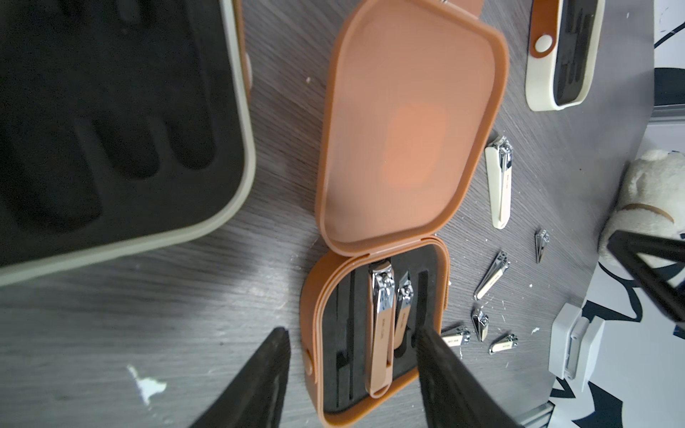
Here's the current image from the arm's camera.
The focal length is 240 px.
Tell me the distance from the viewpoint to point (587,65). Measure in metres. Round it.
0.25m
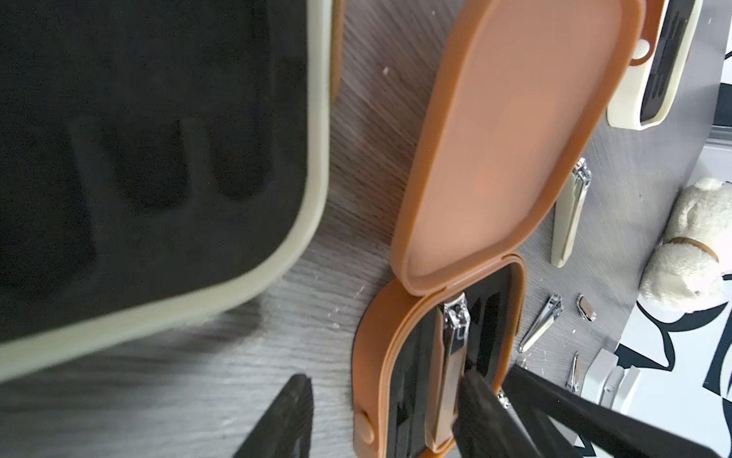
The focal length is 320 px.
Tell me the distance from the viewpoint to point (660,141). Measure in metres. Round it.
0.38m
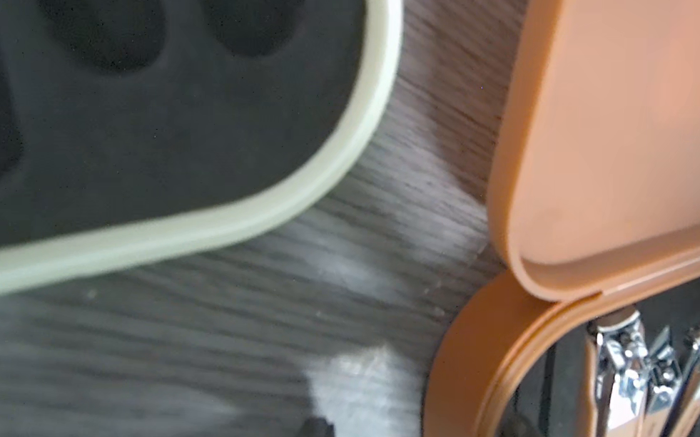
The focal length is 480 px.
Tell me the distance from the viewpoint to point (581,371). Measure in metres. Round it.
0.11m
